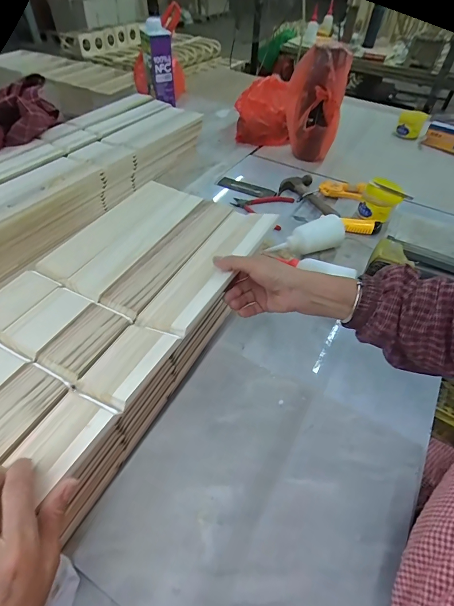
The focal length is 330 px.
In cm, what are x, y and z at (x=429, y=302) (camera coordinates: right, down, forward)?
(21.5, 0.0, 35.2)

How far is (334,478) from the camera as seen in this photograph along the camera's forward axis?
0.390 m

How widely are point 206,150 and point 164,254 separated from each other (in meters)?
0.564

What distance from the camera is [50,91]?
1.448 metres

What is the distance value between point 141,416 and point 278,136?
0.906 meters

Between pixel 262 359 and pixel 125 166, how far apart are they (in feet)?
1.753

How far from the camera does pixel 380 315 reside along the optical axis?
359 mm

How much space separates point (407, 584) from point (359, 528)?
117 mm

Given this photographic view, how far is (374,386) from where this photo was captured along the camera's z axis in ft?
1.577

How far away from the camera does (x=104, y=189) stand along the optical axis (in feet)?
2.349

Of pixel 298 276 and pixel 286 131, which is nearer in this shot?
pixel 298 276

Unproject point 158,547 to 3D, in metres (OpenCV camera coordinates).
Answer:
(-0.070, 0.248, 0.337)

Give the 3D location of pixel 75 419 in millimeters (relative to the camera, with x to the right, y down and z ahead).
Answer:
(-141, 108, 309)

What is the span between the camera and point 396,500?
0.374 metres

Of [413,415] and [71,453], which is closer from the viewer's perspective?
[71,453]

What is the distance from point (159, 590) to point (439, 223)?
84.2 cm

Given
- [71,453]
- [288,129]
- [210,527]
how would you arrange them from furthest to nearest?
[288,129]
[210,527]
[71,453]

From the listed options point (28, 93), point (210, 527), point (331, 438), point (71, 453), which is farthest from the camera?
point (28, 93)

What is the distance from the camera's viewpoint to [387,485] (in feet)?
1.264

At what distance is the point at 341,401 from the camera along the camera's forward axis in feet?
1.517

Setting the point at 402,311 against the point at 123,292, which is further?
the point at 123,292

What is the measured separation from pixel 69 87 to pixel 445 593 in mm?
1791

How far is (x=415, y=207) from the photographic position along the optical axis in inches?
30.82
